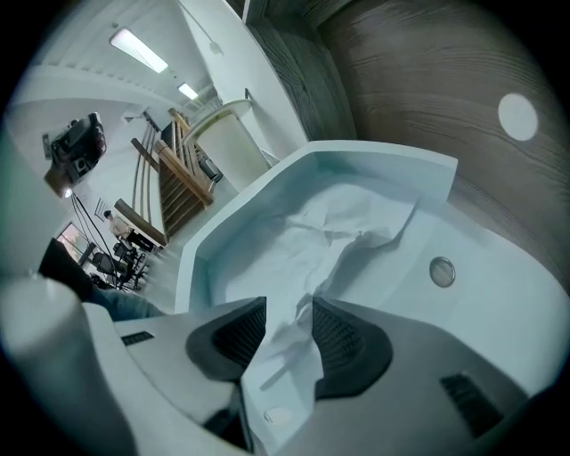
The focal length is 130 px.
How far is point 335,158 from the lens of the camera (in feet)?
0.546

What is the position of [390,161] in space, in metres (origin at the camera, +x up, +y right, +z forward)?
(0.074, 0.109, 0.110)

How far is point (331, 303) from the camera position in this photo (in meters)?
0.093

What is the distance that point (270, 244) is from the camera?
179mm

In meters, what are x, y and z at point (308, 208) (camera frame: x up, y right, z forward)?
(0.032, 0.030, 0.181)

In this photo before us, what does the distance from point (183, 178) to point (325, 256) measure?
2.434 metres

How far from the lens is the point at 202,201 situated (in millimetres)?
2121

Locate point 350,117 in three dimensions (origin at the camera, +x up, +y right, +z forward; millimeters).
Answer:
(270, 149, 239)

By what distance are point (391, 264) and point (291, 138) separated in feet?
2.752

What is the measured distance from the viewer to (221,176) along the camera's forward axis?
10.211 ft

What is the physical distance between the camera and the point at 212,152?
69.8cm

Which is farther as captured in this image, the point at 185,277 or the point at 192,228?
the point at 192,228

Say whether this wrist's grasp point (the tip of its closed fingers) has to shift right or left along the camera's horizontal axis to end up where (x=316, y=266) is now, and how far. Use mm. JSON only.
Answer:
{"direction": "right", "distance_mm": 38}

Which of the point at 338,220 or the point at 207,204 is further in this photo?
the point at 207,204

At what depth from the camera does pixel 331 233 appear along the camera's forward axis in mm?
145

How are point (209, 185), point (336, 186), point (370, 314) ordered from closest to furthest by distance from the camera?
point (370, 314) < point (336, 186) < point (209, 185)

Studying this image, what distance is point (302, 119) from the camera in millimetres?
226

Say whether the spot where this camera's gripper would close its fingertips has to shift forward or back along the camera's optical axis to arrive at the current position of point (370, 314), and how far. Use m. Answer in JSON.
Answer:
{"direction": "back", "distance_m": 0.039}

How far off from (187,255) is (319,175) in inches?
9.44

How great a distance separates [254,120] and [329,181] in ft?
4.582

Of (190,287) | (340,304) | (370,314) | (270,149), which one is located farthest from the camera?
(270,149)

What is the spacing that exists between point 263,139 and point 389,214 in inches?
65.32

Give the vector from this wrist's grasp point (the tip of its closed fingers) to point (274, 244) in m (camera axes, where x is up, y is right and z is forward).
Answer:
(0.037, -0.009, 0.069)

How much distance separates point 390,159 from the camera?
109 millimetres

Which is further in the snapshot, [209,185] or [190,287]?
[209,185]

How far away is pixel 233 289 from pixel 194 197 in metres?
2.785

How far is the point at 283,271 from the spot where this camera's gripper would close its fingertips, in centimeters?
4.4
